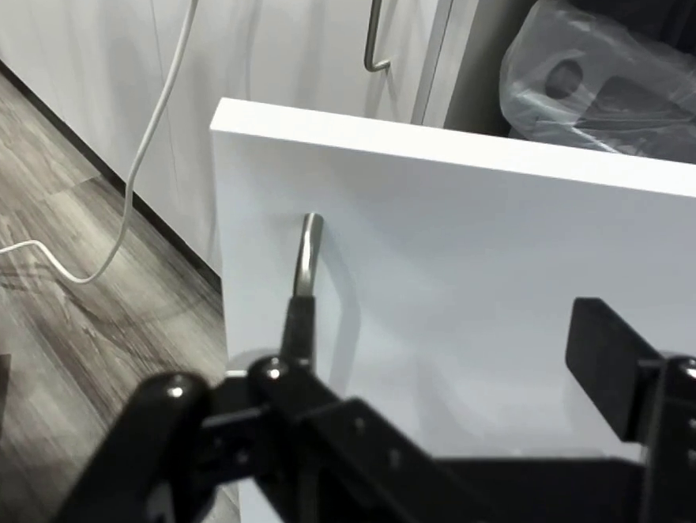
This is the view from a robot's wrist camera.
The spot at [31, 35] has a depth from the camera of 44 inches.
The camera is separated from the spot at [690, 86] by 16 inches.
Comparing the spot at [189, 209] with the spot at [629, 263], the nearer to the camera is the spot at [629, 263].
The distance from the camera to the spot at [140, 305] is 45 inches.
